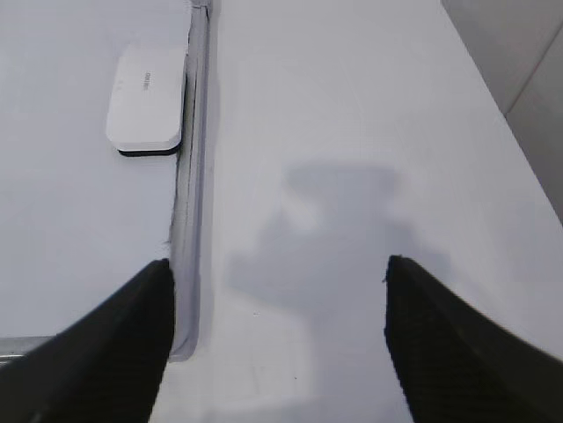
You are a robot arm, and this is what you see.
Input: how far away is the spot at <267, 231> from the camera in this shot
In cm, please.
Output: 33.9 cm
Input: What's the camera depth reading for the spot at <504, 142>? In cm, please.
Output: 40.6 cm
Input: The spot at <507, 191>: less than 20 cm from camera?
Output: no
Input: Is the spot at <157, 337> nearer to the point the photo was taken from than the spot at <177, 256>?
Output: yes
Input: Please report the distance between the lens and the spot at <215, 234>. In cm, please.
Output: 33.5 cm
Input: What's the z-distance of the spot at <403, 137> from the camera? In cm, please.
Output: 40.5 cm
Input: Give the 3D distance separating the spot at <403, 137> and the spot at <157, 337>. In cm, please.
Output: 34.3 cm
